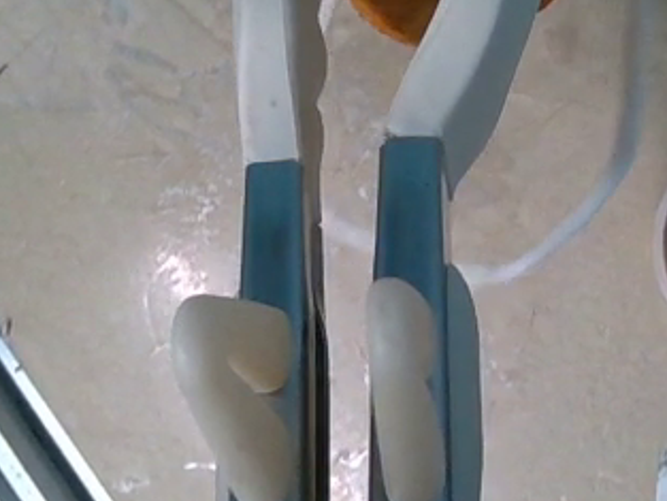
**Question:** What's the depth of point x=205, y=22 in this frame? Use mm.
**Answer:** Roughly 275 millimetres.

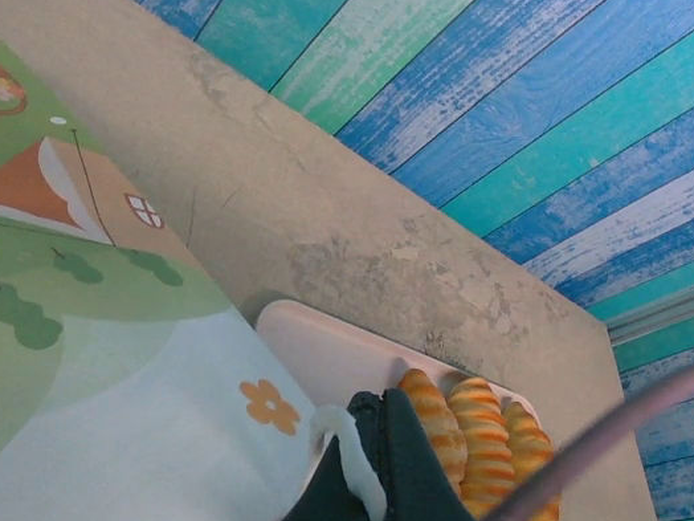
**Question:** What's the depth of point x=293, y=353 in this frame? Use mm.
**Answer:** Roughly 434 millimetres.

